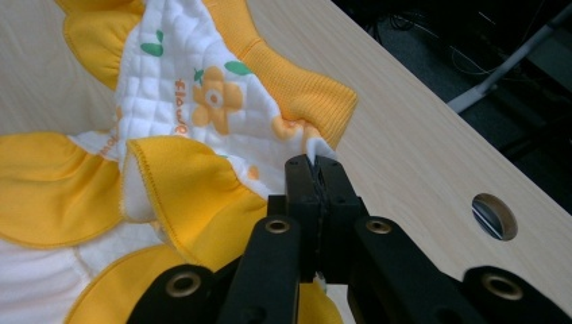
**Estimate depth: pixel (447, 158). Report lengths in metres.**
0.321

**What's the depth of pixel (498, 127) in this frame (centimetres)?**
138.5

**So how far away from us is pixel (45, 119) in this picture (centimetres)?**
24.3

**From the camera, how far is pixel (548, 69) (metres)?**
1.211

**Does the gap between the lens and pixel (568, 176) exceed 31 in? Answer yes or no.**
yes

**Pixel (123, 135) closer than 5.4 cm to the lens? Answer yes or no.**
no

